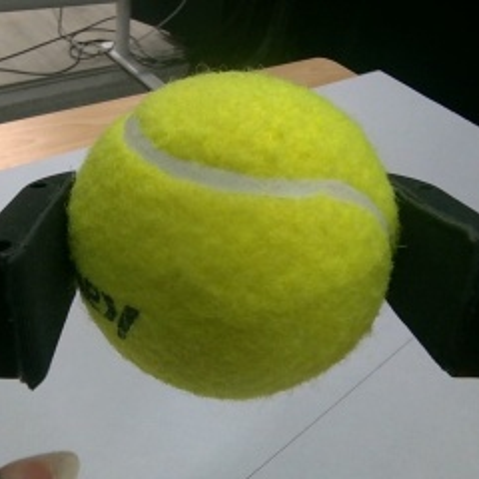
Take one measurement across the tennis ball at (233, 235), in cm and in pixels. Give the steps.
Actual span ≈ 6.6 cm
Opposite edges: (70, 235), (396, 235)
Span in pixels = 396 - 70 = 326 px
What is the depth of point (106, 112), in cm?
49.7
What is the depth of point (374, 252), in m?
0.08
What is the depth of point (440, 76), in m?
1.10
